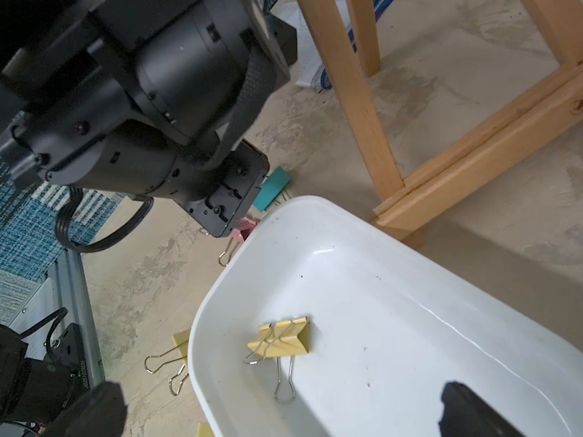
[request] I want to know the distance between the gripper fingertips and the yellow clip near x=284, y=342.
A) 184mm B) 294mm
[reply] A) 184mm
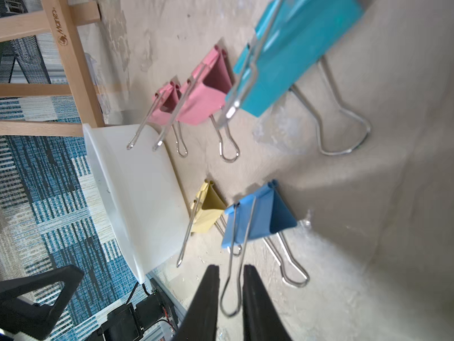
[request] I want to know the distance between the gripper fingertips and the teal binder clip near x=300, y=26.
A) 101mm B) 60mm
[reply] A) 101mm
